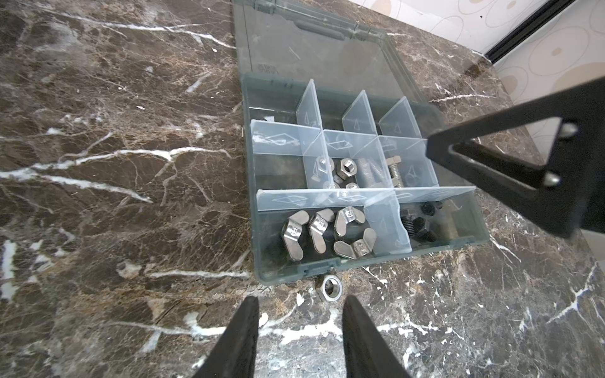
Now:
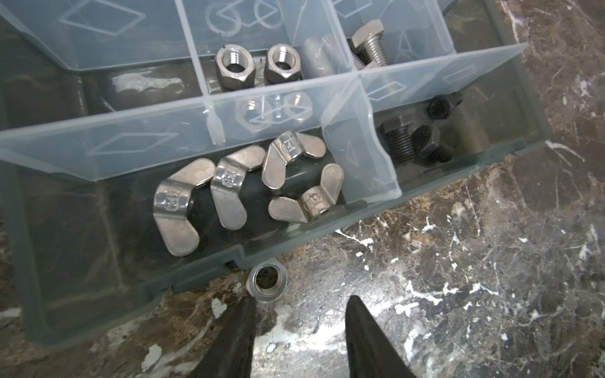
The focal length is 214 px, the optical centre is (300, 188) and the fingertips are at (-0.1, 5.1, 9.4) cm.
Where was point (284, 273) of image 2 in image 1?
[339, 287]
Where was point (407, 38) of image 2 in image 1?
[413, 168]
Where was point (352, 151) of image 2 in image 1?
[384, 223]
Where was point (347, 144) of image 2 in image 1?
[381, 219]
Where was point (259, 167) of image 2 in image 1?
[332, 222]
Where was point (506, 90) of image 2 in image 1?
[467, 207]
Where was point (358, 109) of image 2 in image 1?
[392, 204]
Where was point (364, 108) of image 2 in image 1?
[395, 205]
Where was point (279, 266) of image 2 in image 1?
[337, 282]
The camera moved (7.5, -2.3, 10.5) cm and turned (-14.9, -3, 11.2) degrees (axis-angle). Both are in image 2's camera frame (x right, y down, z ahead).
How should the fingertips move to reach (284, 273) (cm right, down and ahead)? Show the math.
Same point in image 1: (339, 287)
Lens distortion: small
Corrected for the turn = (339, 287) rotated by (14.9, 3, -11.2) degrees = (360, 217)
Shift in x = 360 - 284 = 76 px
Pixels from centre = 360 - 300 = 60 px
Depth = (focal length · move right - pixels from centre · move ahead) / shift = (214 · 7.5 - 60 · 10.5) / 76 = (1605 - 630) / 76 = 975 / 76 = 12.8 cm
Right of the camera ≈ -1.0 cm
Down from the camera ≈ 4.8 cm
From the fingertips = (right, down, depth) - fingertips = (-1.0, 4.8, 12.8) - (-0.1, 5.1, 9.4) = (-0.9, -0.3, 3.4) cm
Would the fingertips close on that exact spot? no
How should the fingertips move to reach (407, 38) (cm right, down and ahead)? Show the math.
Same point in image 1: (413, 168)
Lens distortion: small, but non-square pixels can throw off triangulation
Estimated depth ≈ 15.4 cm
Right of the camera ≈ 7.8 cm
Down from the camera ≈ -10.1 cm
From the fingertips = (right, down, depth) - fingertips = (7.8, -10.1, 15.4) - (-0.1, 5.1, 9.4) = (7.9, -15.2, 6.0) cm
Would the fingertips close on that exact spot? no
